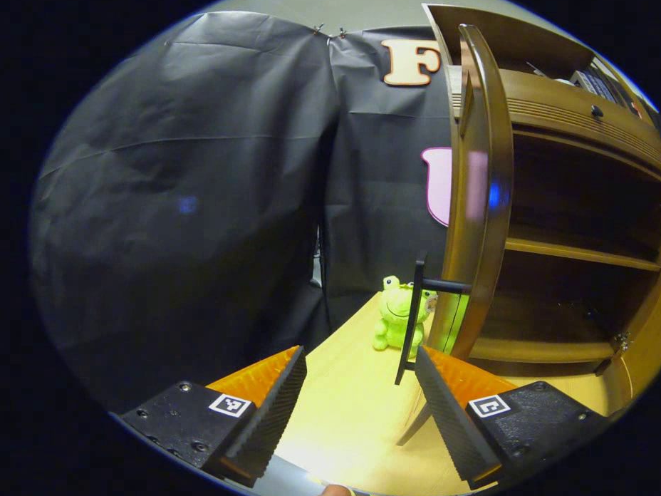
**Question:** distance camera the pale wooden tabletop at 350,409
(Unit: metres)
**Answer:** roughly 0.371 metres

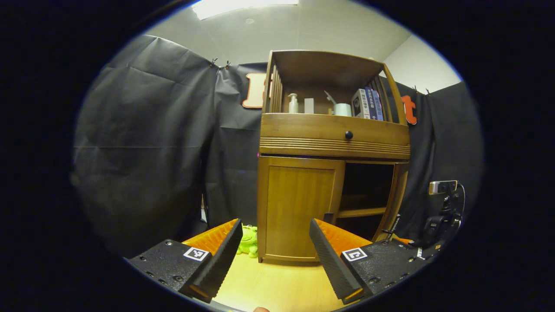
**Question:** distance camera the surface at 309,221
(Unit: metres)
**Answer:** roughly 0.418 metres

